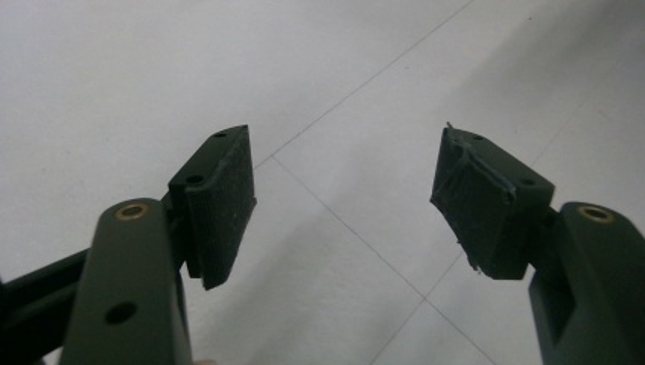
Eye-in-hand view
What's the distance from my viewpoint to the point at (327,82)? -> About 18.4 centimeters from the camera.
What is the true 3D distance from the point at (361,128) to the point at (361,195)? -> Close to 3.8 centimeters.
Camera-wise, the point at (527,29) or the point at (397,254), which is closer? -> It looks like the point at (397,254) is nearer.
Estimate, in the real 3D scene, the distance from the point at (562,224) to the point at (514,203). -> Looks like 1.0 centimeters.
distance camera the point at (514,203) -> Maybe 7.4 centimeters.
What's the z-distance of the point at (562,224) from the camera? -> 7.0 centimeters or so.
distance camera the point at (361,195) -> Roughly 15.2 centimeters from the viewpoint.
